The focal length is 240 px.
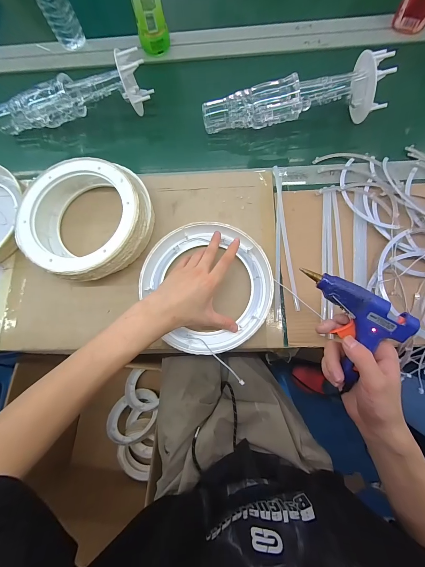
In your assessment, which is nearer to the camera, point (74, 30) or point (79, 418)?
point (74, 30)

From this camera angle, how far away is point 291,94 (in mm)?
429

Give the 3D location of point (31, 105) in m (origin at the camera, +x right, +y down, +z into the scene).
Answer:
(-0.344, -0.338, 0.457)

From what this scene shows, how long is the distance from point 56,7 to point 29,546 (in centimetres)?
87.1

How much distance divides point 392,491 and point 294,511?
4.97 inches

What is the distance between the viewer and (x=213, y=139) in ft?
1.697

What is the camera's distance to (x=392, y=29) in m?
0.534

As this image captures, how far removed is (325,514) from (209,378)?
0.815ft

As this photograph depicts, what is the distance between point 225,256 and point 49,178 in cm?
33.3

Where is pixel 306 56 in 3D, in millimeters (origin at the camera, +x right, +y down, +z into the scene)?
(215, -520, 551)

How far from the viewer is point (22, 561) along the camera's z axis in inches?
7.35

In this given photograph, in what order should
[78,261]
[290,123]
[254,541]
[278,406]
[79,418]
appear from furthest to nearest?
1. [79,418]
2. [290,123]
3. [278,406]
4. [78,261]
5. [254,541]

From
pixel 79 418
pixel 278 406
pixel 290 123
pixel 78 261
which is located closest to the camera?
pixel 78 261

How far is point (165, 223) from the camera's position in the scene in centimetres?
45.4

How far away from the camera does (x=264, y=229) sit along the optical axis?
1.435 feet

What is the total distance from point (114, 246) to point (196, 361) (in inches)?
10.06

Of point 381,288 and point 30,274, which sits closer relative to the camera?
point 381,288

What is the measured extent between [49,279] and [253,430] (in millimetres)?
468

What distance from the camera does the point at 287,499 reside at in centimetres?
34.6

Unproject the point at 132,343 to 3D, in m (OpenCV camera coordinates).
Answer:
(-0.096, 0.072, 0.289)

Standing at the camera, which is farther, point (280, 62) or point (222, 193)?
point (280, 62)

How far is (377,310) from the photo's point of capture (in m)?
0.259

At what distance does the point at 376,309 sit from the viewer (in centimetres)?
26.0
